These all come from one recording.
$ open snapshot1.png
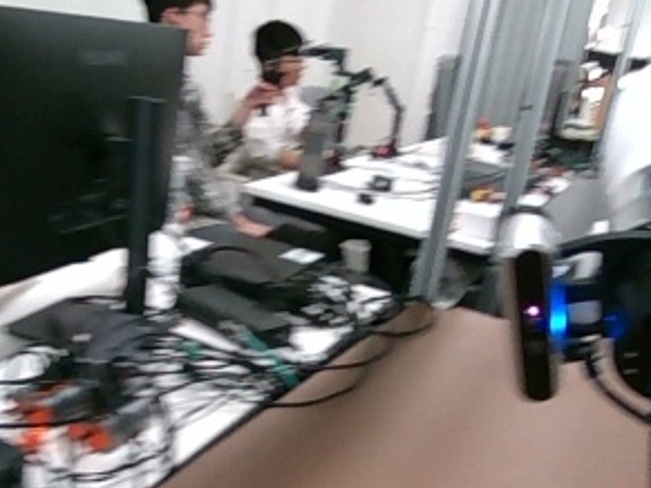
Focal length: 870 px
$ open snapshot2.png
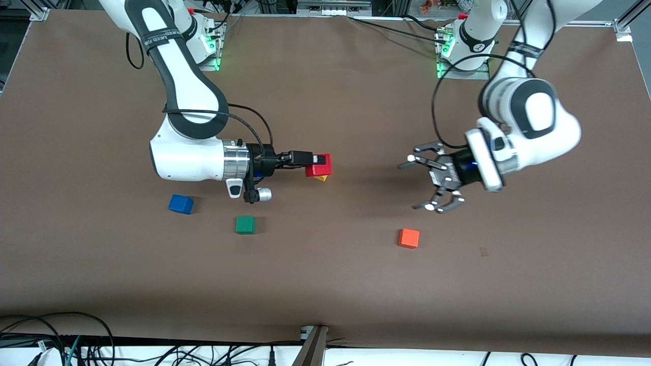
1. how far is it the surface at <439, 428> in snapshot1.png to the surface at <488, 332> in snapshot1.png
approximately 45.1 centimeters
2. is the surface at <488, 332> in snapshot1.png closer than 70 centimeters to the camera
no
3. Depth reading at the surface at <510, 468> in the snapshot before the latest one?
approximately 101.4 centimeters
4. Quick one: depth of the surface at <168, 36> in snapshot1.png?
approximately 129.6 centimeters
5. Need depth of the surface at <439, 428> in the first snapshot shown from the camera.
approximately 109.3 centimeters
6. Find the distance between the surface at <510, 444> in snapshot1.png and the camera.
approximately 108.3 centimeters
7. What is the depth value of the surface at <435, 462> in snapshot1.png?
approximately 100.0 centimeters
